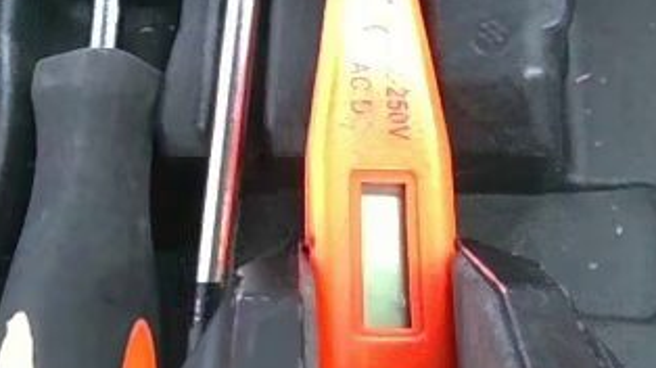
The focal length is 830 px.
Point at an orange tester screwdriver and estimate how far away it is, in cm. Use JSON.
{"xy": [370, 226], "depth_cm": 9.4}
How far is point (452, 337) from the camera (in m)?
0.091
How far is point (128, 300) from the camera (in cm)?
11.2
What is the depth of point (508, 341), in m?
0.074
